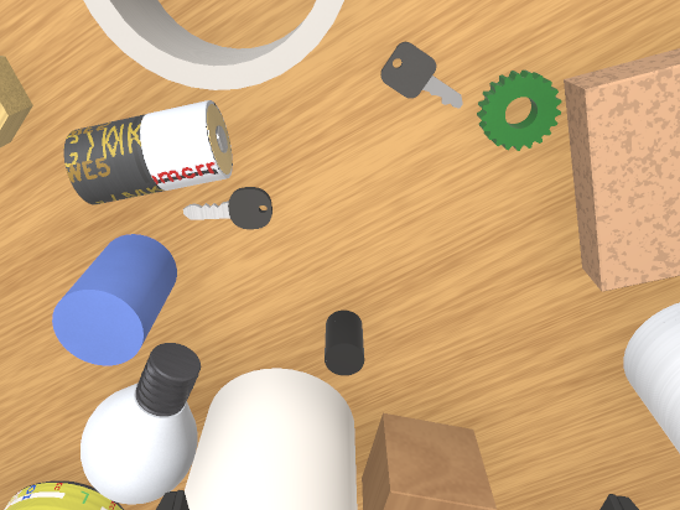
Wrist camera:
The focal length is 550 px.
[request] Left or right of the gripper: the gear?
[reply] right
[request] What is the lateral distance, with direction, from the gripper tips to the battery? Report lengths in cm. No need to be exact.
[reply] left: 8 centimeters
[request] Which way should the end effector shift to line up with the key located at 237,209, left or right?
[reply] left
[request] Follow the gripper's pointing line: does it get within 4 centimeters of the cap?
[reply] no
